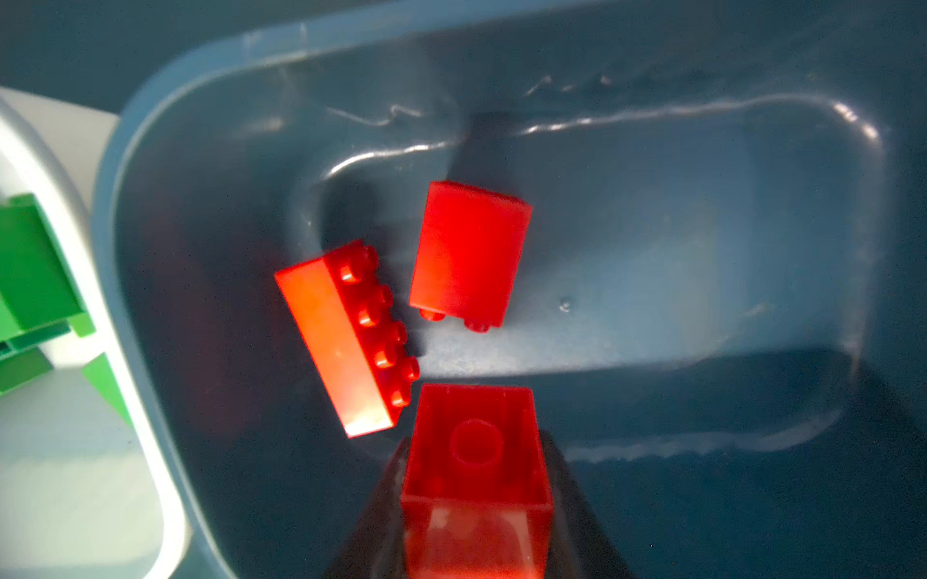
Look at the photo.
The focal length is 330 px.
The gripper is lined up with the red lego @ <339, 302> once it moves 0.040 metres to the left and 0.029 metres up.
From the hand's current position, the dark blue-grey container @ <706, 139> is to the right.
The approach-axis offset between the TCP and the dark blue-grey container is 0.059 metres.
The approach depth from the fingertips to the red lego @ <339, 302> is about 0.030 metres.
